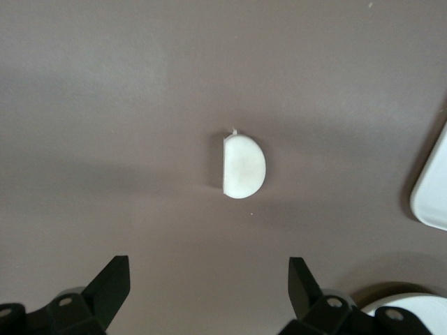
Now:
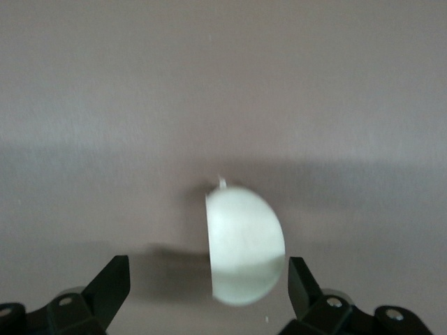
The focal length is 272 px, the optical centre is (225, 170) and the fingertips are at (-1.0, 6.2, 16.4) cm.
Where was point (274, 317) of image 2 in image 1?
[256, 214]
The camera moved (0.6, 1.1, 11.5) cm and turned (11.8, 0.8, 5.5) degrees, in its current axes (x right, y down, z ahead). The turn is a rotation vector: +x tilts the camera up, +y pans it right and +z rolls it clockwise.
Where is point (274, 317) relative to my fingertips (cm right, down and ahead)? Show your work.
Same point in image 1: (256, 214)
Lens distortion: small
With the camera's turn undone = (256, 214) rotated by (-11.8, -0.8, -5.5) degrees = (261, 271)
Disparity in y = 271 - 317 = -46 px
Pixels from centre = 271 - 170 = 101 px
Depth = (focal length * move down - pixels from centre * move ahead) / disparity = (272 * 1.1 - 101 * 11.5) / (-46) = (299.2 - 1161.5) / (-46) = -862.3 / (-46) = 18.7 cm
Right of the camera: about 3.4 cm
Down from the camera: about 10.3 cm
Offset = (right, down, depth) - fingertips = (3.4, 10.3, 18.7) - (-1.0, 6.2, 16.4) = (4.4, 4.1, 2.3) cm
If I closed now, would that point be between the fingertips? no
